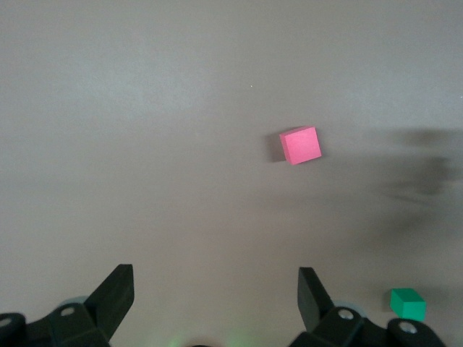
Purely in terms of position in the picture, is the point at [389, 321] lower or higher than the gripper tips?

The point at [389, 321] is lower in the picture.

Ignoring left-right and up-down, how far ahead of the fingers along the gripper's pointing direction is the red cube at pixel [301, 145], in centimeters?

37.9 cm more.

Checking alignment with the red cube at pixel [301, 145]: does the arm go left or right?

For the red cube at pixel [301, 145], it's right.

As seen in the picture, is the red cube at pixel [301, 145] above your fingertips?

Yes.

